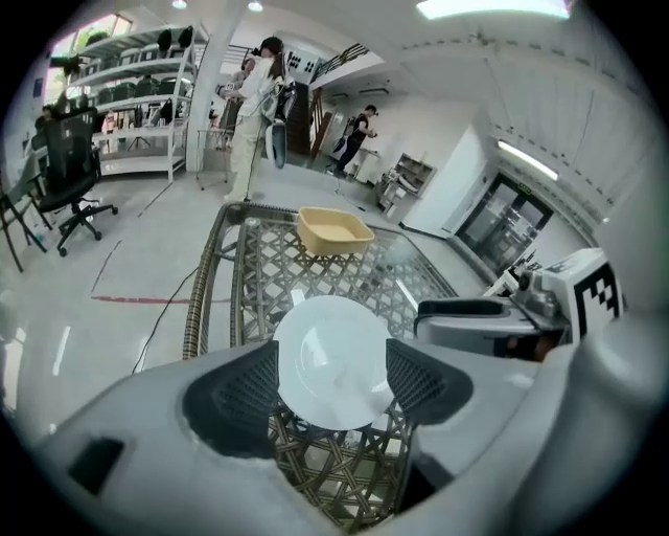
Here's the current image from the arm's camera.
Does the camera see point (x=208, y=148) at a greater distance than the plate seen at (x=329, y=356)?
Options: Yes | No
Yes
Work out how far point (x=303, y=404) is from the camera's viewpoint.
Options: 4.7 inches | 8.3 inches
4.7 inches
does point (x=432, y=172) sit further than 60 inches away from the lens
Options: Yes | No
Yes
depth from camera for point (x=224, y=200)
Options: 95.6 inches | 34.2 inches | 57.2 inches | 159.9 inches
57.2 inches
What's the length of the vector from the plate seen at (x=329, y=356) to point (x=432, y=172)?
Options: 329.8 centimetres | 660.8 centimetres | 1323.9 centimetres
329.8 centimetres
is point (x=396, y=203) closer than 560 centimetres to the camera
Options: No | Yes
Yes
